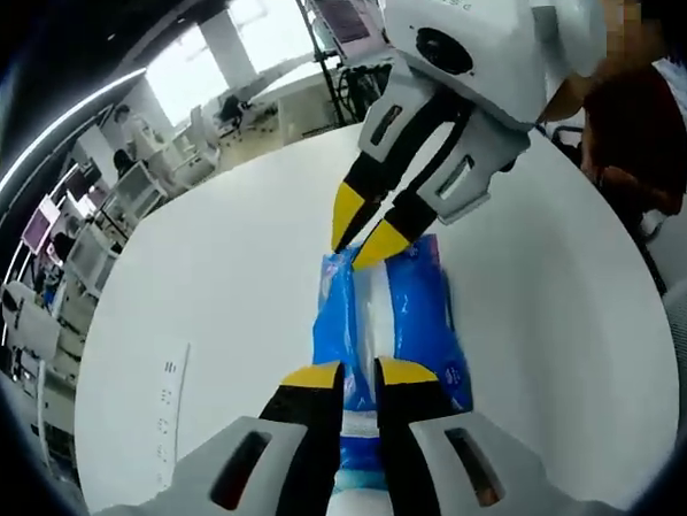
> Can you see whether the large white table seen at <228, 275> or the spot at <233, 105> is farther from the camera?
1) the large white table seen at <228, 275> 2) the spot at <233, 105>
2
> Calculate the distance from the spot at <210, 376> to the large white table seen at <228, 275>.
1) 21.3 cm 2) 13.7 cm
2
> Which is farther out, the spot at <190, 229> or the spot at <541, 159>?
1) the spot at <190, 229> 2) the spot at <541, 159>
1
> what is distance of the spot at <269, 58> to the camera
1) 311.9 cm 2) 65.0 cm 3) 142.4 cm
1
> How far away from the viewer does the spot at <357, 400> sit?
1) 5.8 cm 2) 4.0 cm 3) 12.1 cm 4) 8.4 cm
3
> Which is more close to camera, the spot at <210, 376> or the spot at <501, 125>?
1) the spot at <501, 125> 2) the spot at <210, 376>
1
